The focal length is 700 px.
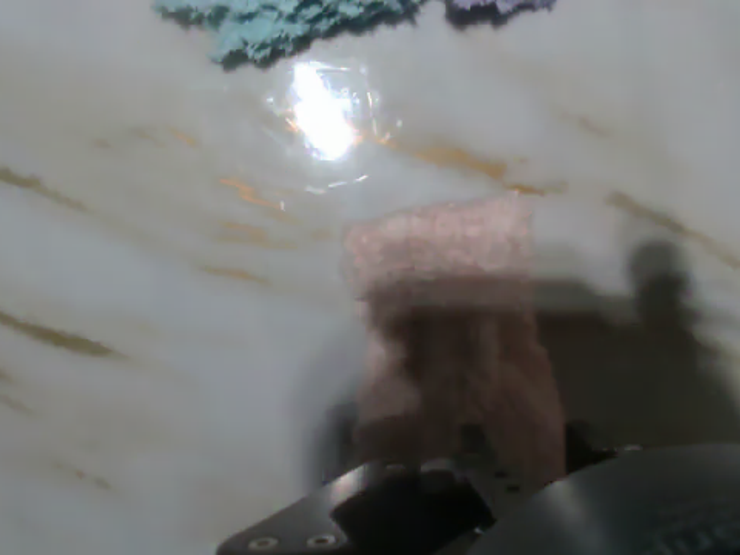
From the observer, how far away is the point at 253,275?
1.157 ft

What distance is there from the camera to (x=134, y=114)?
344 mm

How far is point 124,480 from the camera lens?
367mm

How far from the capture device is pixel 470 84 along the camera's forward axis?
336mm

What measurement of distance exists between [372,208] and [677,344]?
0.170 metres

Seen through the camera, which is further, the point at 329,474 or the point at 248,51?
the point at 329,474

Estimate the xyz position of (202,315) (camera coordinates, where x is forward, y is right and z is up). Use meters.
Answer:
(0.356, -0.084, -0.019)

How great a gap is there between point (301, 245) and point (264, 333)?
49mm

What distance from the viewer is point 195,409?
14.25 inches

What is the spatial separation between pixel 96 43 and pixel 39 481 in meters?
0.221

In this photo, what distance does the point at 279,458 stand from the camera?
0.364 meters

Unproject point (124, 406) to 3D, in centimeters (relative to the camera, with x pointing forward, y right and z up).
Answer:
(36.3, -12.5, -6.5)

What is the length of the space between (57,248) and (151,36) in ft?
0.372

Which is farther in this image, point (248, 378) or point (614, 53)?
point (248, 378)

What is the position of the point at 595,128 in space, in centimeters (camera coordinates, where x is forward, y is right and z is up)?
(33.7, 11.0, 7.3)

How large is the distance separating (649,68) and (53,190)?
29.5 centimetres

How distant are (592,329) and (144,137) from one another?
241 millimetres

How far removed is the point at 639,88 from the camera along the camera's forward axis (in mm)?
333

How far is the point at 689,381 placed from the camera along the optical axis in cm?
35.1

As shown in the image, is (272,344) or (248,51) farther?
(272,344)

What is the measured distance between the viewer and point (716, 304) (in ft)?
1.135
